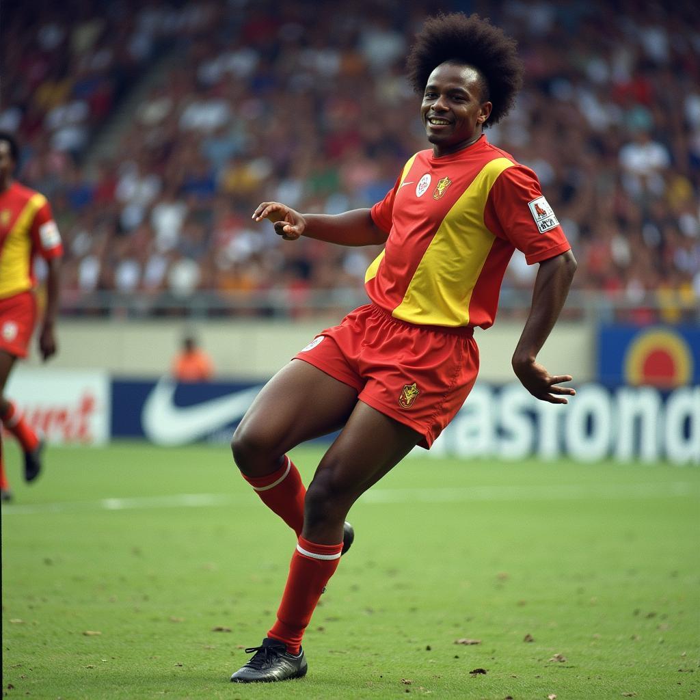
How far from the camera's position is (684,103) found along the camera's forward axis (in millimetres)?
34778

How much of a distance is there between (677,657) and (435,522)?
8017mm

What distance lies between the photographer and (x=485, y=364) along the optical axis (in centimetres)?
3177

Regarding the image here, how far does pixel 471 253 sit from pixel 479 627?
2.32 metres

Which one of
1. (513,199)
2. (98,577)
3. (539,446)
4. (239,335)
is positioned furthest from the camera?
(239,335)

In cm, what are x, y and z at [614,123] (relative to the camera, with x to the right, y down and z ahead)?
(453, -389, 3405)

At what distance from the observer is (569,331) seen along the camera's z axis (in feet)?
100

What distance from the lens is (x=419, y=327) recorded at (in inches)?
291

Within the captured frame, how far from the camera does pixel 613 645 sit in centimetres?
835

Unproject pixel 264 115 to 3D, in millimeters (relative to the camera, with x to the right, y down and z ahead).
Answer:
(-1575, -4332, 36709)

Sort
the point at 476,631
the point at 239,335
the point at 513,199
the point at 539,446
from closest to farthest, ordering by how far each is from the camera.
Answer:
1. the point at 513,199
2. the point at 476,631
3. the point at 539,446
4. the point at 239,335

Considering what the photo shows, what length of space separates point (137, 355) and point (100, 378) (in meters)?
4.54

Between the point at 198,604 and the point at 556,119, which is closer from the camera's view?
the point at 198,604

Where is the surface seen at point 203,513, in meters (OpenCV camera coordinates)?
(-1.21, 1.36, 16.44)

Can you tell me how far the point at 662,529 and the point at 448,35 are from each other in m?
8.40

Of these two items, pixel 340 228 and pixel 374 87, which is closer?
pixel 340 228

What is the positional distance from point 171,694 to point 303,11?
34573mm

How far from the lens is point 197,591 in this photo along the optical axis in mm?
10417

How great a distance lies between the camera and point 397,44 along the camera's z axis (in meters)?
37.1

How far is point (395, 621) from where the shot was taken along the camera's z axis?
921cm

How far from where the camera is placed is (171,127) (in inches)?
1521

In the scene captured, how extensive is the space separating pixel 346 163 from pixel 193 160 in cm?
377

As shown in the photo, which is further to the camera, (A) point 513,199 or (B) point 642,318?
(B) point 642,318
